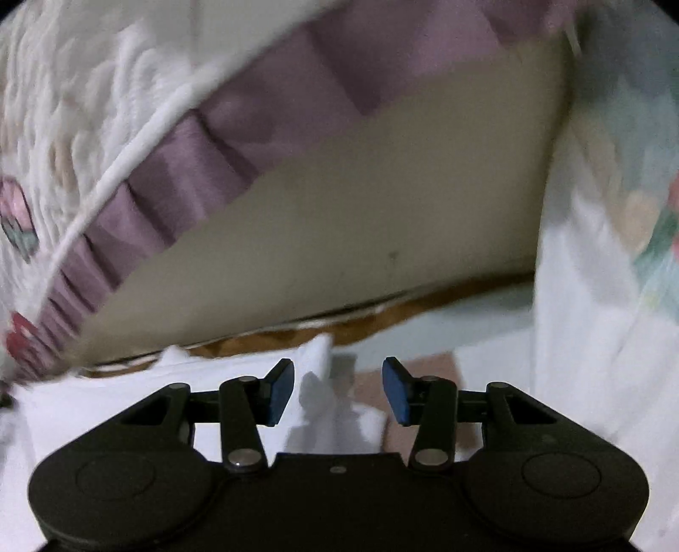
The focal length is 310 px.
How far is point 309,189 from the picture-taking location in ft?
0.605

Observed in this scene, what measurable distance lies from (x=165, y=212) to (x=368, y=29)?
0.155m

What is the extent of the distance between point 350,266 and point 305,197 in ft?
0.234

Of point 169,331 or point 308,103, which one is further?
point 169,331

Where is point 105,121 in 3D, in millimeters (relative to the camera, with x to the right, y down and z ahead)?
(-140, -102, 129)

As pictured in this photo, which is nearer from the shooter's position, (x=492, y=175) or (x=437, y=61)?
(x=437, y=61)

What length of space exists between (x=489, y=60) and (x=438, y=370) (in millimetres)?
194

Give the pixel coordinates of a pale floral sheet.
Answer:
[615,255]

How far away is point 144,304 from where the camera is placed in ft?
0.809

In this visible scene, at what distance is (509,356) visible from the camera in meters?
0.180

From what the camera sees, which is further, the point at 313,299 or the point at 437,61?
the point at 313,299

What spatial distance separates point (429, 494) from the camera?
45 millimetres

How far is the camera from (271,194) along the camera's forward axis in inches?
7.24

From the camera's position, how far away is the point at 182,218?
6.98 inches

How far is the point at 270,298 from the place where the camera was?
0.259 metres

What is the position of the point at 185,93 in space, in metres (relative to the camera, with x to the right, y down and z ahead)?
(-0.078, -0.101, 0.123)

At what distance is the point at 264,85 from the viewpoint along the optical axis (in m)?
0.120

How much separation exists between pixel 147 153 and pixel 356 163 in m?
0.124
